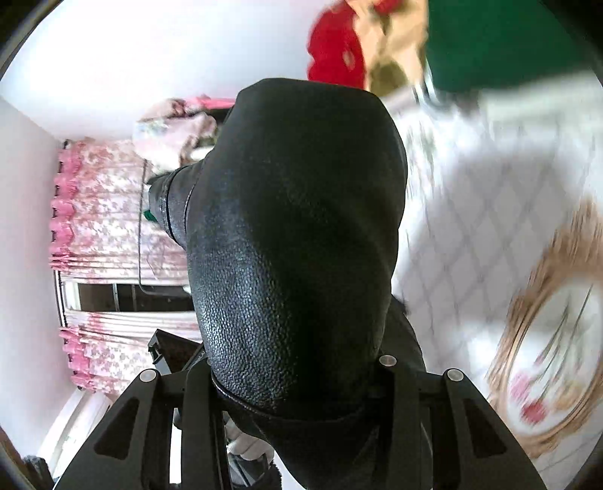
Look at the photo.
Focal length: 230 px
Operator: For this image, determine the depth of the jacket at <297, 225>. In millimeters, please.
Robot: Roughly 72 mm
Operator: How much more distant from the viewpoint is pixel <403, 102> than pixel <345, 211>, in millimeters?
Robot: Roughly 333 mm
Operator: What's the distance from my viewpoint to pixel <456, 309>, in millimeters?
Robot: Roughly 336 mm
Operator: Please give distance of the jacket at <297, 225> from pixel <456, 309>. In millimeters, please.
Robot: Roughly 402 mm
